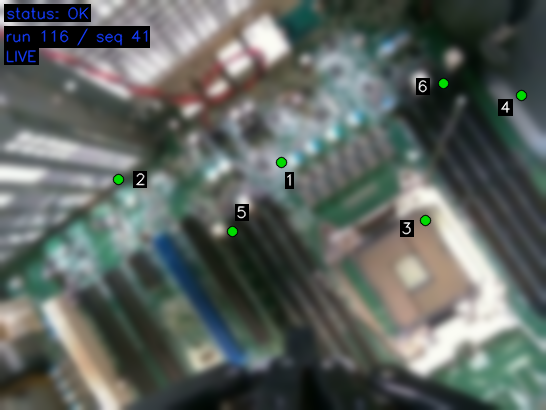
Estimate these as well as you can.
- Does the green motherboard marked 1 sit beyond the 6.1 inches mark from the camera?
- yes
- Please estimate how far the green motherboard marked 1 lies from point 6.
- approx. 3.8 inches
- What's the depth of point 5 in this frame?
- approx. 8.0 inches
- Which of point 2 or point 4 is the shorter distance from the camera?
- point 4
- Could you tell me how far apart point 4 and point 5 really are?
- approx. 6.8 inches
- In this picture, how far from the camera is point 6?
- approx. 6.8 inches
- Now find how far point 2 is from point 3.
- approx. 7.4 inches
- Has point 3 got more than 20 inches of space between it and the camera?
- no
